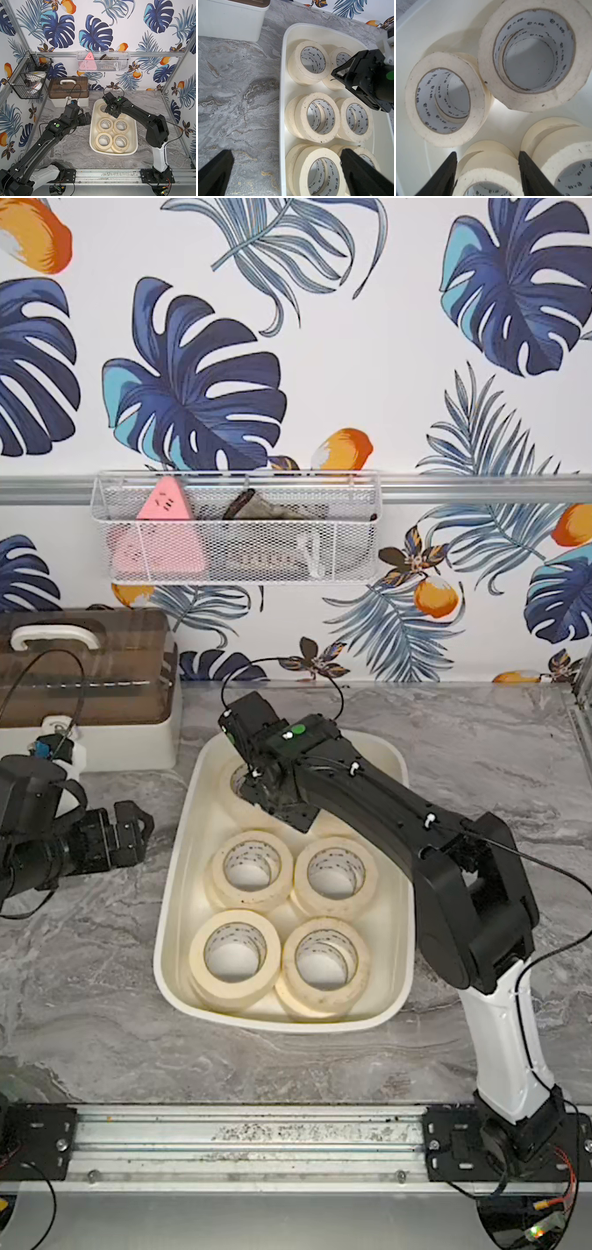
Robot self-check: advance 13 inches in gripper direction; still short of the art tape at column 301, row 118? Reply YES or NO.
NO
Which way must you shift to be aligned with the art tape at column 301, row 118: left or right?
right
